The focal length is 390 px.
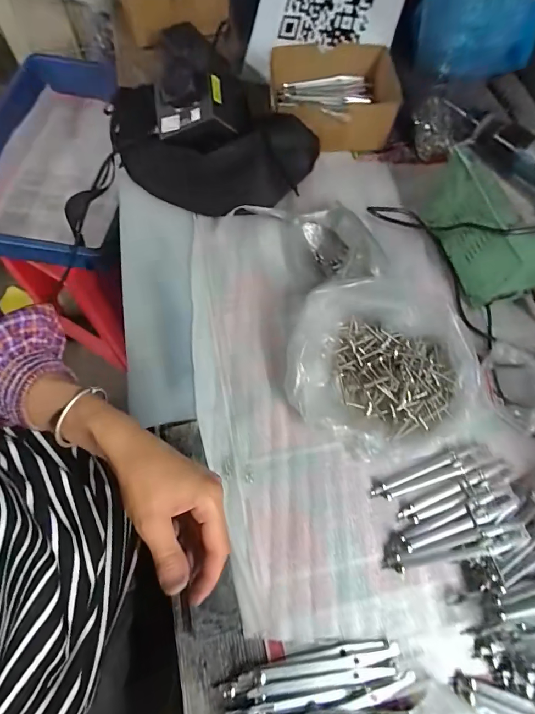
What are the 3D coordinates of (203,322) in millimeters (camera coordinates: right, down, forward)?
(-72, -39, 431)

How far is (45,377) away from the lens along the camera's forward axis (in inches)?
11.91

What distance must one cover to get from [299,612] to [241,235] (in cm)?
40.6

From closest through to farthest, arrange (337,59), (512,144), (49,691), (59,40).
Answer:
(49,691) < (512,144) < (337,59) < (59,40)

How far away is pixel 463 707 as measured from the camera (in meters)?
0.308

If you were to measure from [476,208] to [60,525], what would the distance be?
1.669 feet

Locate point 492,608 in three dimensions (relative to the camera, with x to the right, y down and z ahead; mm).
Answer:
(187, 209, 320)

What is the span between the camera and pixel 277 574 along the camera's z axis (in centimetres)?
34.4

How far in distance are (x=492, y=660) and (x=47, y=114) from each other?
3.403 ft

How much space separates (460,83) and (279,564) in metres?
0.680

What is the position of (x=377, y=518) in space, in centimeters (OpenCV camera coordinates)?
(10.4, 15.3, 36.5)

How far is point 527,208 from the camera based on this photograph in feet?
1.275

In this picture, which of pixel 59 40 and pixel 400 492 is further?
pixel 59 40

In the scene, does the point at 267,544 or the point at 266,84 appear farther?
the point at 266,84

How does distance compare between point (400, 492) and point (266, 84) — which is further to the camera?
point (266, 84)

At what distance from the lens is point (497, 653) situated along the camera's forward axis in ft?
1.040

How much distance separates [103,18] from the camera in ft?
2.577

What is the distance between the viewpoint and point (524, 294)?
0.435m

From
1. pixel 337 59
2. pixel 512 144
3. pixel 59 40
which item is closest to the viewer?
pixel 512 144

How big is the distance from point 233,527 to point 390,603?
0.153 metres

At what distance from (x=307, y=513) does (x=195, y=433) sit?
0.131 meters

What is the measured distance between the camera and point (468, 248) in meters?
0.433

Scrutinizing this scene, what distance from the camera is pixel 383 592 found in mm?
341
